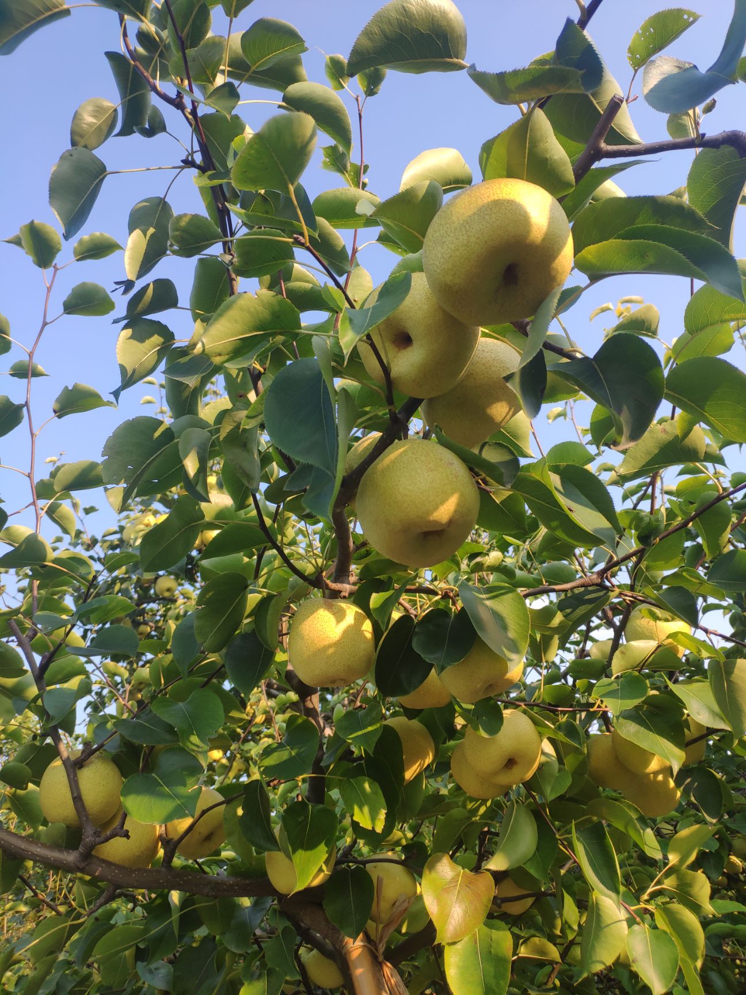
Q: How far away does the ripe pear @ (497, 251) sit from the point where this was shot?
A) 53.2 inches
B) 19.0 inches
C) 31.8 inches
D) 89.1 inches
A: B)
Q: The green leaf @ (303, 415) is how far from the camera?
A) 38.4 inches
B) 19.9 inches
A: B)
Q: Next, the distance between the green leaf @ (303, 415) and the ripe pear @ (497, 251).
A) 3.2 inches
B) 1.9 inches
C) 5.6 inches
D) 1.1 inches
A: C)
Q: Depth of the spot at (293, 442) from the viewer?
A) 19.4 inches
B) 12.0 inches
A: A)
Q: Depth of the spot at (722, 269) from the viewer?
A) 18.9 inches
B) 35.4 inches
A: A)
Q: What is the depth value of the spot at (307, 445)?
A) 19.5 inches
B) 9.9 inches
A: A)
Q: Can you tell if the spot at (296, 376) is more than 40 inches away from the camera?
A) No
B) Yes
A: A)
